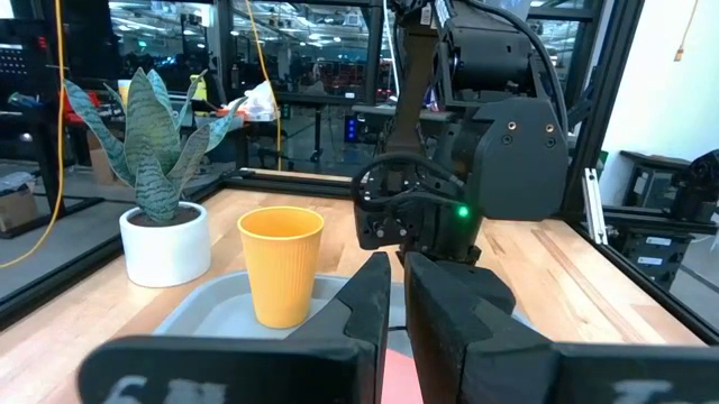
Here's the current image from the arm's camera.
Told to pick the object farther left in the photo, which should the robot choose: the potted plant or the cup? The potted plant.
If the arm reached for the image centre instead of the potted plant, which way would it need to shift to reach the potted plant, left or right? Left.
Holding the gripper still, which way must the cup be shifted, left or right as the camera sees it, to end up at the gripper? Right.
